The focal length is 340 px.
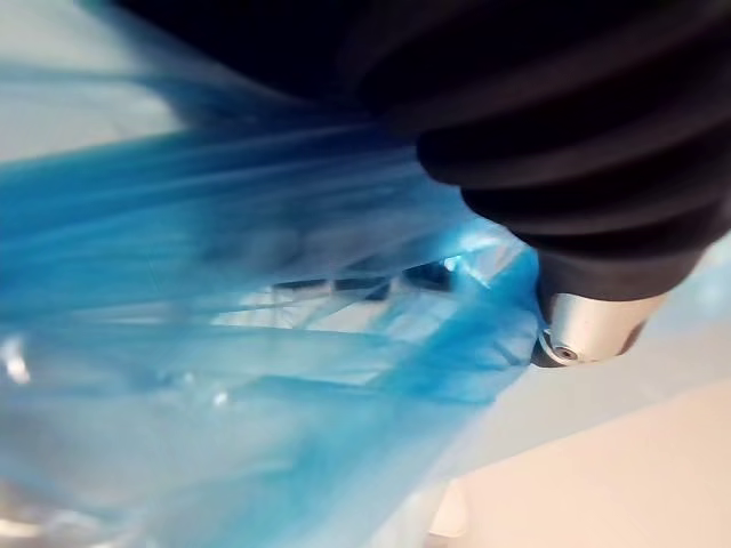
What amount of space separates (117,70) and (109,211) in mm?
39

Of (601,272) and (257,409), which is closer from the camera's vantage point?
(601,272)

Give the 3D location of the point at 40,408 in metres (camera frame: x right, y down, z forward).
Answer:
(-0.101, 0.037, 0.103)

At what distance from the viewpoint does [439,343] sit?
170mm

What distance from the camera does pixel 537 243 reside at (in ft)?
0.28

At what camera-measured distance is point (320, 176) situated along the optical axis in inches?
4.66

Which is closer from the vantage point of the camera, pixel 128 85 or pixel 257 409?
pixel 128 85

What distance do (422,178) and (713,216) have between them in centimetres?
9.2

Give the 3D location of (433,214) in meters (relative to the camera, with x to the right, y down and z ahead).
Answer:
(0.024, -0.030, 0.142)

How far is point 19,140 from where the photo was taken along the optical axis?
85 mm

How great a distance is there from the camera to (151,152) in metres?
0.10

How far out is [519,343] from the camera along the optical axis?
15.1 cm

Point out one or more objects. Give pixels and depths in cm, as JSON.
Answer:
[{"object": "bag", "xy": [227, 343], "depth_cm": 13.2}]

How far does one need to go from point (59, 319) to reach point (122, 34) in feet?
0.27

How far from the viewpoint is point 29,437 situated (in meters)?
0.10

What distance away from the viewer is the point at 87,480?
11.9cm

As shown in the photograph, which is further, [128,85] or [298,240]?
[298,240]

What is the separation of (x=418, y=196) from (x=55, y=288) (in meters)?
0.12
